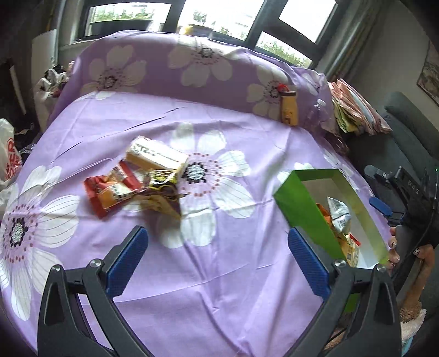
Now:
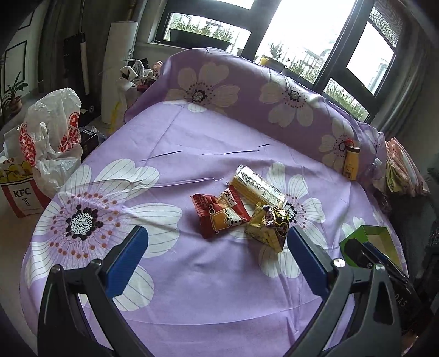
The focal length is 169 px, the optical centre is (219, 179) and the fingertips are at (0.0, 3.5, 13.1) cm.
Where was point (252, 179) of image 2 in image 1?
[145, 147]
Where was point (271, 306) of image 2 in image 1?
[178, 280]
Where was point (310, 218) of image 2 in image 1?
[226, 174]
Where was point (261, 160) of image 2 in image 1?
[163, 125]
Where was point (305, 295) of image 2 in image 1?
[225, 265]
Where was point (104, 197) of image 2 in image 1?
[27, 205]
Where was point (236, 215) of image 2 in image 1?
[126, 189]
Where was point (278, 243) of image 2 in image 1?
[173, 209]
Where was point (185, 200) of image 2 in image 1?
[81, 186]
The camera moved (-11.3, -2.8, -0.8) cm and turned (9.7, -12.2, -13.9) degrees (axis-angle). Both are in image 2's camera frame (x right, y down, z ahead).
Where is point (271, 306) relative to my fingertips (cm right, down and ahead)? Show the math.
Same point in image 1: (178, 280)
Lens distortion: too large to triangulate
Depth by eye ≈ 16.4 cm
Right of the camera ≈ 6.7 cm
Down from the camera ≈ 16.2 cm
From the fingertips = (right, down, depth) - fingertips = (6.7, 16.2, 16.4) - (0.0, 3.5, 13.1) = (6.7, 12.7, 3.3) cm
Between the fingers? no
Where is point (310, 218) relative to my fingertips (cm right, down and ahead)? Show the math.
Same point in image 1: (226, 174)
Lens distortion: too large to triangulate
Depth by eye ≈ 30.6 cm
Right of the camera ≈ 18.7 cm
Down from the camera ≈ 8.0 cm
From the fingertips = (right, down, depth) - fingertips = (18.7, 8.0, 30.6) - (0.0, 3.5, 13.1) = (18.7, 4.5, 17.5) cm
Between the fingers? no
